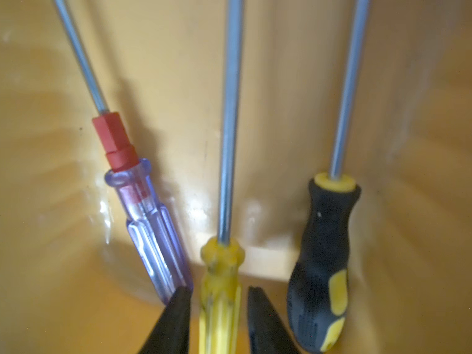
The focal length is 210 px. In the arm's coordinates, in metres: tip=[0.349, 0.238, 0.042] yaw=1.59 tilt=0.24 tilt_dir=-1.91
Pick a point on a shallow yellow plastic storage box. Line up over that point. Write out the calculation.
Shallow yellow plastic storage box: at (32, 172)
Where the gripper would land: (211, 301)
Error right in the picture ≈ -0.075 m
Error up in the picture ≈ 0.053 m
Picture right, in the arm's axes = (cos(yaw), sin(yaw)) = (cos(1.59), sin(1.59)) = (-0.019, 1.000)
Picture up, in the arm's axes = (-sin(yaw), cos(yaw)) = (-1.000, -0.019)
Move = error right × picture right + error up × picture up = -0.075 × (-0.019, 1.000) + 0.053 × (-1.000, -0.019) = (-0.052, -0.076) m
New position = tip + move = (0.349, 0.238) + (-0.052, -0.076) = (0.297, 0.162) m
Distance to move = √((-0.052)² + (-0.076)²) = 0.092 m
Already lined up (within 0.02 m)? 0.092 ≥ 0.02, so no
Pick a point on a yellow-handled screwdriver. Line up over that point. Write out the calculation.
Yellow-handled screwdriver: at (318, 282)
Where the gripper would land: (211, 301)
Error right in the picture ≈ 0.044 m
Error up in the picture ≈ 0.013 m
Picture right, in the arm's axes = (cos(yaw), sin(yaw)) = (cos(1.59), sin(1.59)) = (-0.019, 1.000)
Picture up, in the arm's axes = (-sin(yaw), cos(yaw)) = (-1.000, -0.019)
Move = error right × picture right + error up × picture up = 0.044 × (-0.019, 1.000) + 0.013 × (-1.000, -0.019) = (-0.014, 0.044) m
New position = tip + move = (0.349, 0.238) + (-0.014, 0.044) = (0.335, 0.282) m
Distance to move = √((-0.014)² + 0.044²) = 0.046 m
Already lined up (within 0.02 m)? 0.046 ≥ 0.02, so no
